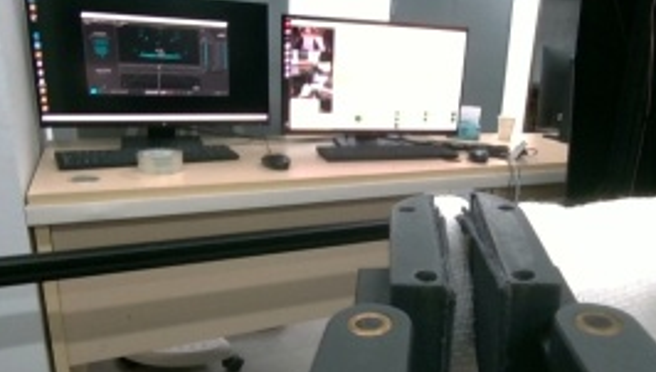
Of the point at x=339, y=171 and the point at x=11, y=200, the one sitting further away is the point at x=339, y=171.
The point at x=181, y=225 appears at a camera distance of 1.2 m.
The real-world distance between the point at x=181, y=225 and the point at x=168, y=40 is approximately 0.6 m.
A straight line from the point at x=20, y=131 to the point at x=339, y=171 would be 0.7 m long.
In camera coordinates, the point at x=492, y=30 has a depth of 4.5 m.
The distance between the lens and the point at x=20, y=131 is 1.2 m.
Seen from the camera, the point at x=233, y=314 lies at a depth of 1.4 m.
